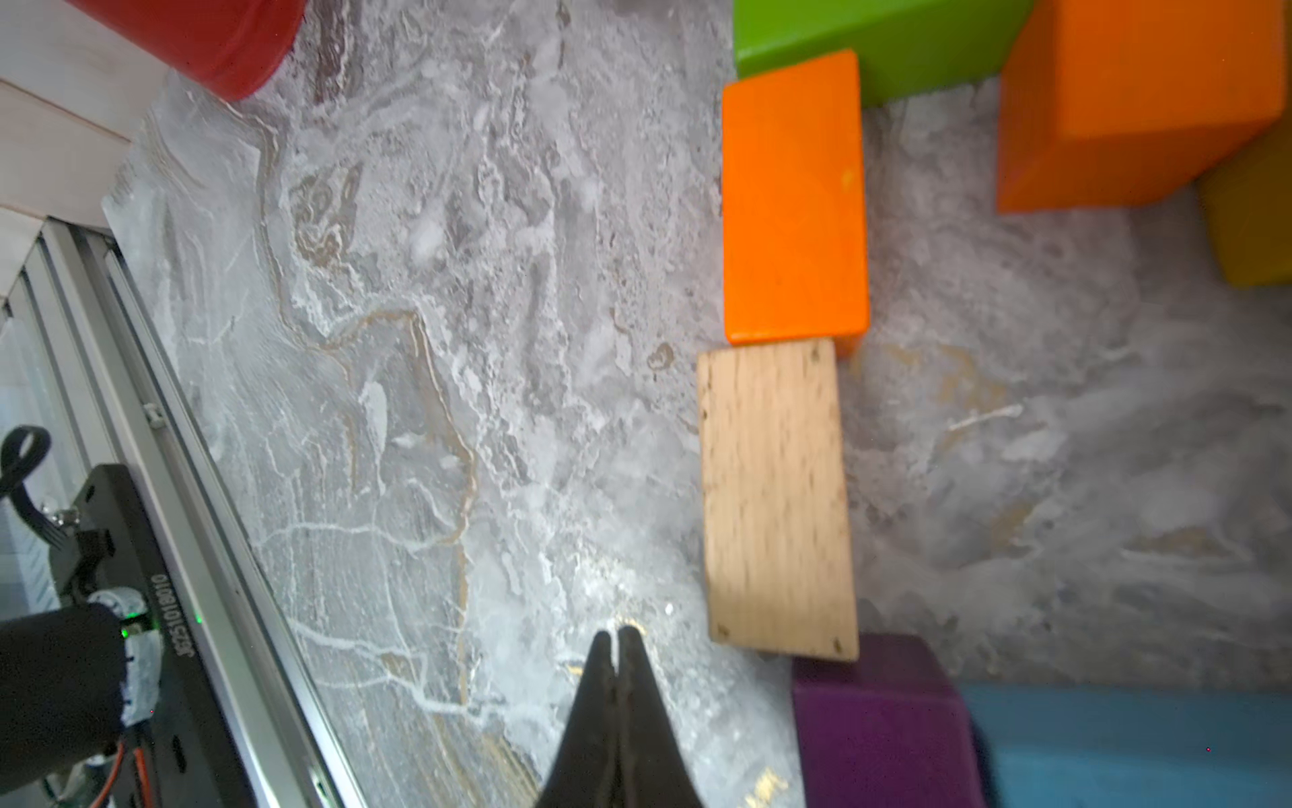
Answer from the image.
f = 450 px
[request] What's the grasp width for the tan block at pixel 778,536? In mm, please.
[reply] roughly 28 mm
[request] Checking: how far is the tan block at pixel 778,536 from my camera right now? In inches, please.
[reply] Approximately 3.6 in.
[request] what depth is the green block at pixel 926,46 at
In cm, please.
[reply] Around 10.0 cm.
